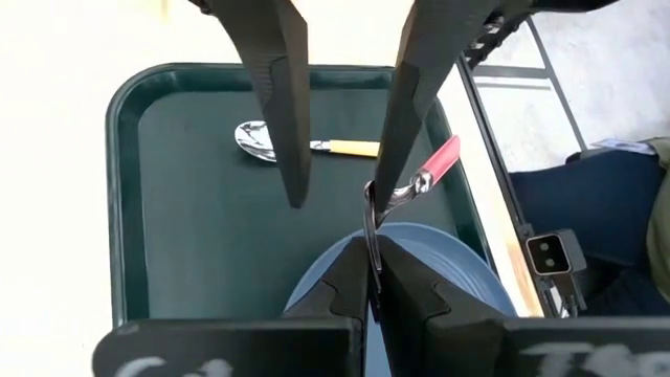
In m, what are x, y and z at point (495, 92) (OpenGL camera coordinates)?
(0.799, 0.507, -1.715)

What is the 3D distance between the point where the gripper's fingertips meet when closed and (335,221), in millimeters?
238

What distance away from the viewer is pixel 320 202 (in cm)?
34.9

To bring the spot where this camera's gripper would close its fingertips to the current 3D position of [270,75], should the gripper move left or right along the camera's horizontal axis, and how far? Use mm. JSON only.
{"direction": "left", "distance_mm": 31}

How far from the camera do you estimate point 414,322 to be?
6.4cm

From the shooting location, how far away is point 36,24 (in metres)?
0.321

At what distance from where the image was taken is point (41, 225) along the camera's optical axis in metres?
0.270

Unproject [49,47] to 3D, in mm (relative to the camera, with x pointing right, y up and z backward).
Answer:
(-273, 137, -318)

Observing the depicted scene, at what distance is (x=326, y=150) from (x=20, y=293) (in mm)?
280

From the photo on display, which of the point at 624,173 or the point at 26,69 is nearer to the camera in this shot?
the point at 26,69

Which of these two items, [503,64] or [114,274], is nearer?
[114,274]

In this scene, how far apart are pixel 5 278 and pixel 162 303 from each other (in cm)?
11.2

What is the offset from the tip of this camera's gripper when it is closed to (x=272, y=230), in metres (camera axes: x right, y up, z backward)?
(-0.073, -0.018, -0.215)

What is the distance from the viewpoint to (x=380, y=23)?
461 millimetres

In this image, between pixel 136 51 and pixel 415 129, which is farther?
pixel 136 51

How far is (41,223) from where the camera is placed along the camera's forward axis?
0.270 meters

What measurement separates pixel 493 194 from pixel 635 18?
3.029m

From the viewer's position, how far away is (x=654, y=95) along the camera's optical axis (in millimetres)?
2145

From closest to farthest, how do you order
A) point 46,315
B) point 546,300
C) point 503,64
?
point 46,315
point 546,300
point 503,64

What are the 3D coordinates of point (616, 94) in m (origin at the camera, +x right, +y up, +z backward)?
(1.674, 0.588, -2.022)

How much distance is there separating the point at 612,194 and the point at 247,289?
691mm

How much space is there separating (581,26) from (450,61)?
9.061 feet

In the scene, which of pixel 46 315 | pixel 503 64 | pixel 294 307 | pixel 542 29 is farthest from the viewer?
pixel 542 29

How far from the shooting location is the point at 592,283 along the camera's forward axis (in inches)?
26.37

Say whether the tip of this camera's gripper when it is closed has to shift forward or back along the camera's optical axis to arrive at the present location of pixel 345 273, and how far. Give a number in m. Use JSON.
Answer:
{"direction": "back", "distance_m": 0.032}

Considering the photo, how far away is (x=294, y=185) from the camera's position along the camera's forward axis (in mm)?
118

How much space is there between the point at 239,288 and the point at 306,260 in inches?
2.59
